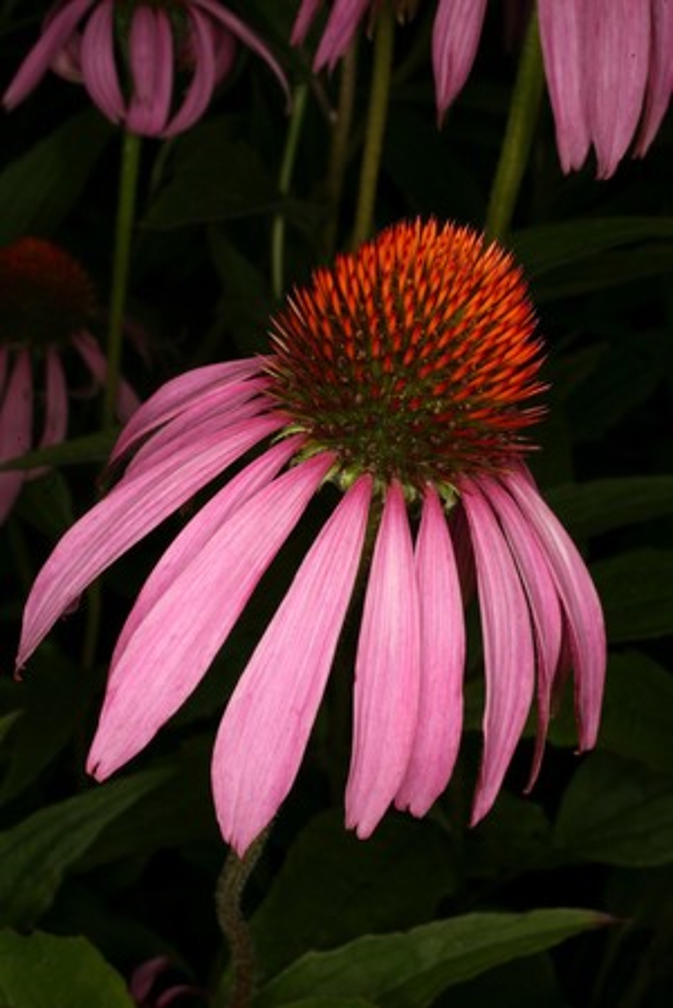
Give the depth of the pink coneflower seen at <404, 492> relative to the camera. (in cm)
38.2
Compare the depth of the dark green leaf seen at <425, 955> and the spot at pixel <490, 61>; which is closer to the camera?
dark green leaf seen at <425, 955>
Estimate the camera's range to the drooping pink petal seen at <286, 679>. (in cm)
34.0
So how far away from us is the spot at pixel <395, 569> in this picture in cm?
35.4
If I'm looking through this camera, how far away is the green stem seen at <122, 266> in cm?
50.0
Along the viewing direction, how far away is the spiny disc floret seen at <411, 355> in cm?
39.5
What's the camera depth reading for the spot at pixel <200, 441> in cm?
37.5
Distance of the spot at pixel <407, 234> from the lens in cm?
40.1
